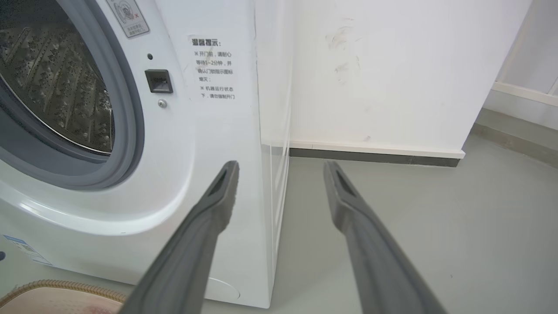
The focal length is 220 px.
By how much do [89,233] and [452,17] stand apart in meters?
1.01

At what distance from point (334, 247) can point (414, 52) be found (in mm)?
640

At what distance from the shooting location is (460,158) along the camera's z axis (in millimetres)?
820

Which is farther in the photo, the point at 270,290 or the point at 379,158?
the point at 379,158

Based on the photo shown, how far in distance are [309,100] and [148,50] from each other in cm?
65.7

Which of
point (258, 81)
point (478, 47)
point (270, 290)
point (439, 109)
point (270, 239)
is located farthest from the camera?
point (439, 109)

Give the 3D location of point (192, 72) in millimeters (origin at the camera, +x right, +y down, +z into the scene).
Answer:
(-70, -67, 177)

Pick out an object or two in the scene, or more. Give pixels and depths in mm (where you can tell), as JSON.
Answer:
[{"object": "dark skirting", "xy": [373, 156], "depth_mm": 877}, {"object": "washing machine", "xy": [209, 174]}]

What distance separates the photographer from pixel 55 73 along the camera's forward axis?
44.8 cm

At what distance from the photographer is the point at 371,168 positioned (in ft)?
2.84

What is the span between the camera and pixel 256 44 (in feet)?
0.54

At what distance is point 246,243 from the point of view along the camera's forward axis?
0.31 metres

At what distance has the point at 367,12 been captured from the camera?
2.053ft

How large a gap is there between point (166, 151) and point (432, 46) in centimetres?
79.4

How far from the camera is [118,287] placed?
480 mm

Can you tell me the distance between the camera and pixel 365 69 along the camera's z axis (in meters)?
0.71

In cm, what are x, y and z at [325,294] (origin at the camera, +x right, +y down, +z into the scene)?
(11.0, 32.1, 48.6)

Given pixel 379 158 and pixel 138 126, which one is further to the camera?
pixel 379 158
